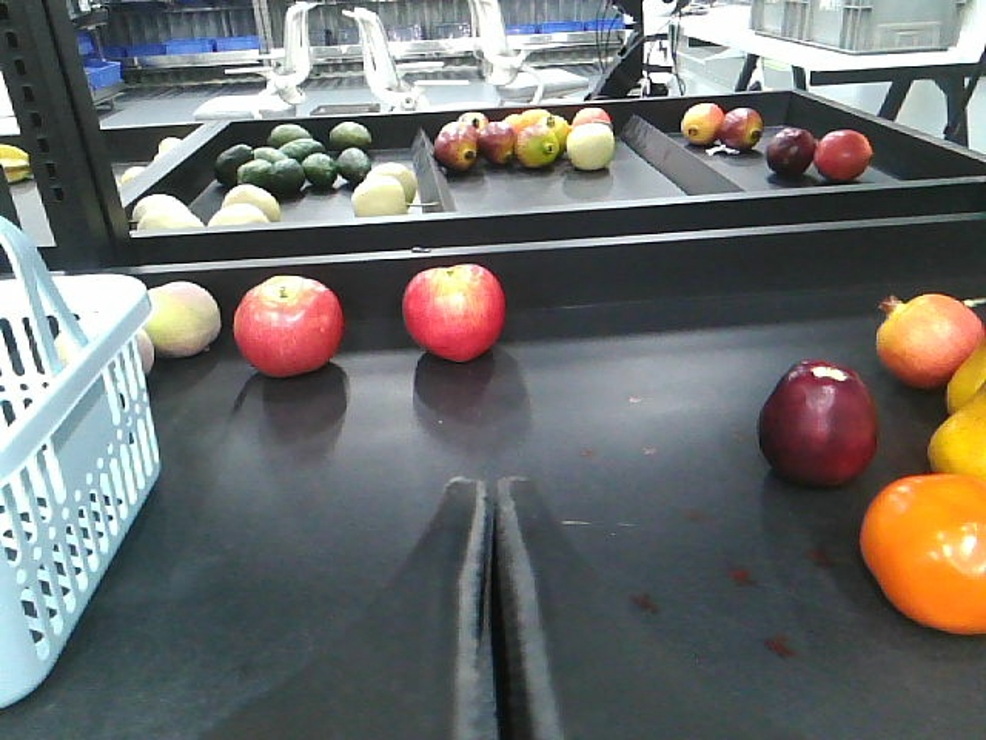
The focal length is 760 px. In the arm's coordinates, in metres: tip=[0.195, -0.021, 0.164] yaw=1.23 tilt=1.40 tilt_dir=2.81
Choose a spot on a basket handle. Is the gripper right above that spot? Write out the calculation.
Basket handle: pixel (33, 273)
Going straight down, the gripper lands: below the picture
Offset right in the picture ≈ -0.238 m
Offset up in the picture ≈ 0.283 m
Picture right, in the arm's axes = (cos(yaw), sin(yaw)) = (cos(1.23), sin(1.23)) = (0.334, 0.942)
Picture up, in the arm's axes = (-sin(yaw), cos(yaw)) = (-0.942, 0.334)
Move = offset right × picture right + offset up × picture up = -0.238 × (0.334, 0.942) + 0.283 × (-0.942, 0.334) = (-0.346, -0.130) m
New position = tip + move = (0.195, -0.021) + (-0.346, -0.130) = (-0.151, -0.151) m
Length of the move = √((-0.346)² + (-0.130)²) = 0.370 m
Lined up (within 0.02 m)? 0.370 ≥ 0.02, so no
